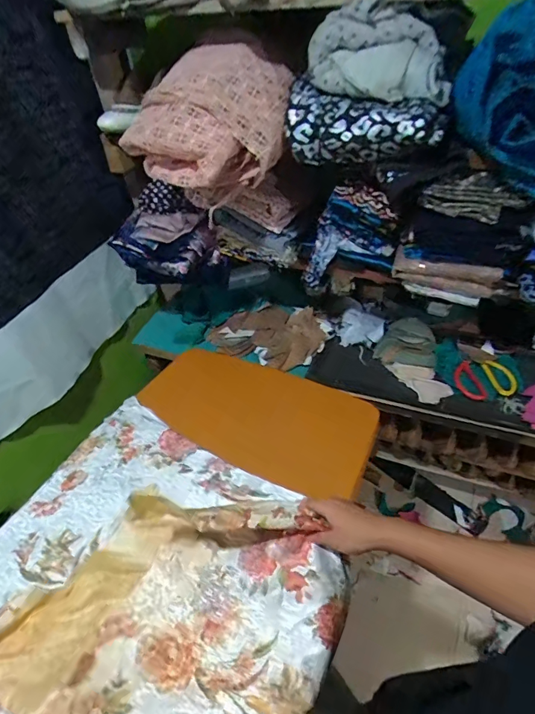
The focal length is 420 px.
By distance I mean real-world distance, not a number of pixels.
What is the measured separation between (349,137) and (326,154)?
0.047m

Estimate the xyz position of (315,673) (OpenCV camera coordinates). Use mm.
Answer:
(56, 367, 484)

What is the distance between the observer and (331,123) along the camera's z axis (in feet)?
2.280

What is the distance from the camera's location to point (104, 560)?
58.0 centimetres

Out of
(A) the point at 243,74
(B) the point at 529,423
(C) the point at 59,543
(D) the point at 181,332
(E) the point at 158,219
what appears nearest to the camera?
(C) the point at 59,543

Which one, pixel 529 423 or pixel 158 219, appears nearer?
pixel 529 423

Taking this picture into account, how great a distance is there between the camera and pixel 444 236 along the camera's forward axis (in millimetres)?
750

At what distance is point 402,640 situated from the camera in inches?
43.68

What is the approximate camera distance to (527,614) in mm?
403

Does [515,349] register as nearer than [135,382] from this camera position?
Yes

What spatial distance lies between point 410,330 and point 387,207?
0.346 meters

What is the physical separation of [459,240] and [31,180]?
2.861 ft

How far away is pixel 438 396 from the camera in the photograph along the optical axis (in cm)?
93.4

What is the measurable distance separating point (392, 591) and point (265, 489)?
28.47 inches

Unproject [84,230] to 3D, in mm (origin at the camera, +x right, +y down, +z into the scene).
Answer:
(-454, -312, 1031)

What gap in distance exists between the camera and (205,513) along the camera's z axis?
54.6cm

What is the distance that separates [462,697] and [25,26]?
1.361m

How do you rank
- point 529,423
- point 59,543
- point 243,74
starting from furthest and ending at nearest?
point 529,423 > point 243,74 > point 59,543

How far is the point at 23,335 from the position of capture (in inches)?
37.36

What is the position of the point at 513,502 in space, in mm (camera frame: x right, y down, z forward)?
(812, 478, 1376)

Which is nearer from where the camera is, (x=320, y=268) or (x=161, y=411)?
(x=161, y=411)

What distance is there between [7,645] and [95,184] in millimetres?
936

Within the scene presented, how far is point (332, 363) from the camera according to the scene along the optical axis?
1.045 meters
